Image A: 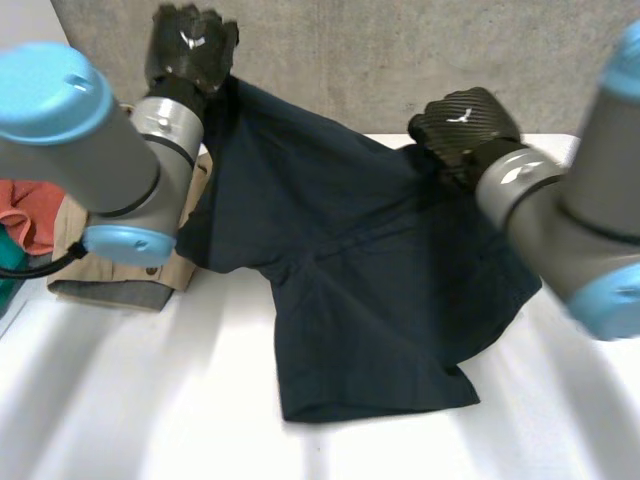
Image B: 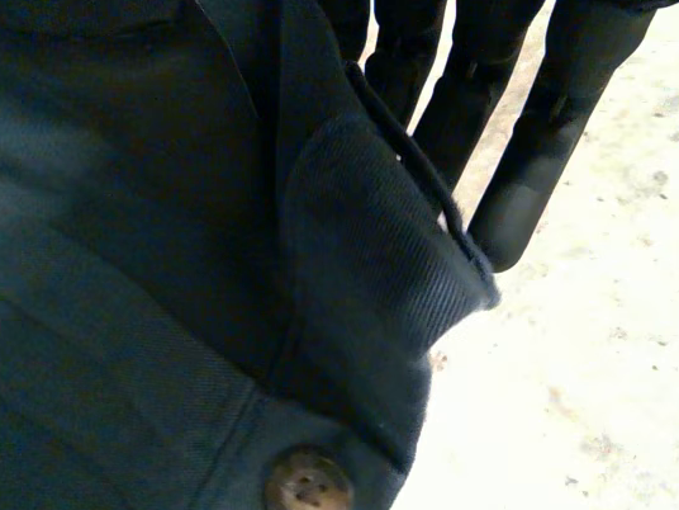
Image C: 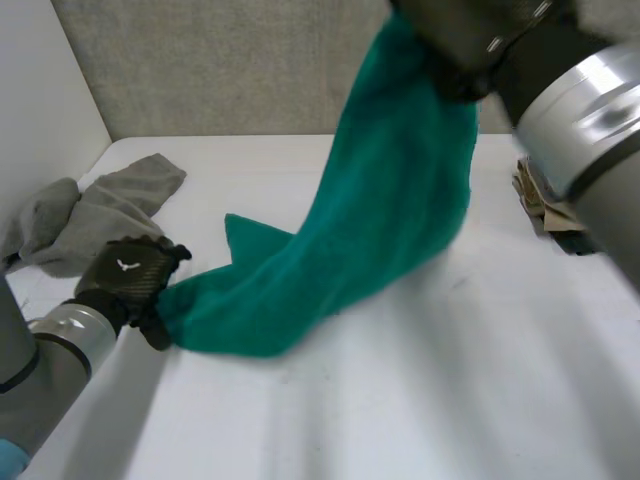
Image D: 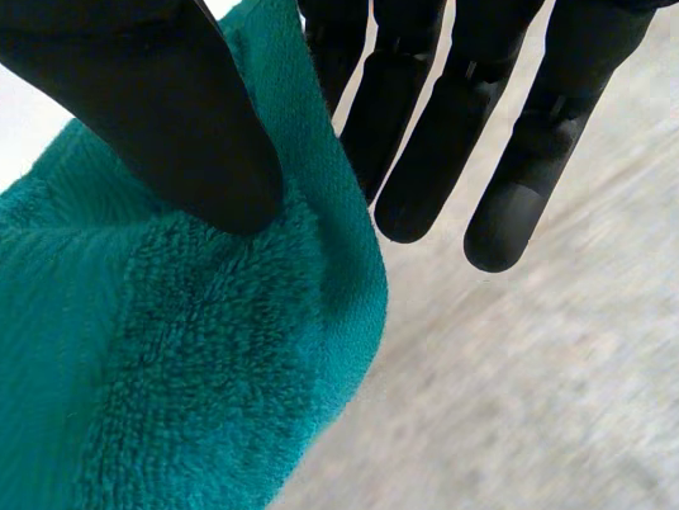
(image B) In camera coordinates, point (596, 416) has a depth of 22 inches.
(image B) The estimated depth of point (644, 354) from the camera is 22 inches.
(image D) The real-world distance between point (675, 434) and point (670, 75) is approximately 21 inches.
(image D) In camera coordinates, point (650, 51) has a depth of 30 inches.
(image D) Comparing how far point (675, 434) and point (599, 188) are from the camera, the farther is point (599, 188).
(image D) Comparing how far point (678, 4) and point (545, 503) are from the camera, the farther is point (678, 4).
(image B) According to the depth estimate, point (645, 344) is 22 inches from the camera.
